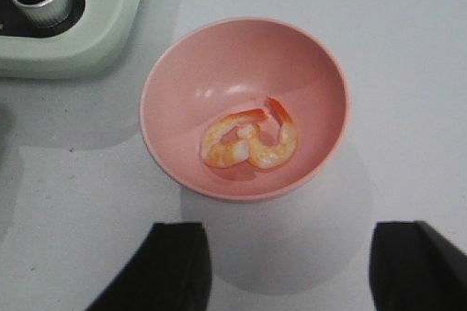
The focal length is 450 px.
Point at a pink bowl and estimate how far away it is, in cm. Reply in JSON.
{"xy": [222, 71], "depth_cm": 33.8}
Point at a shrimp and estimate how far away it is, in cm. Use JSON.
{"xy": [220, 154], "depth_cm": 31.9}
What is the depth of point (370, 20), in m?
0.40
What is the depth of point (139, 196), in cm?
32.8
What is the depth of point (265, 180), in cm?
32.1
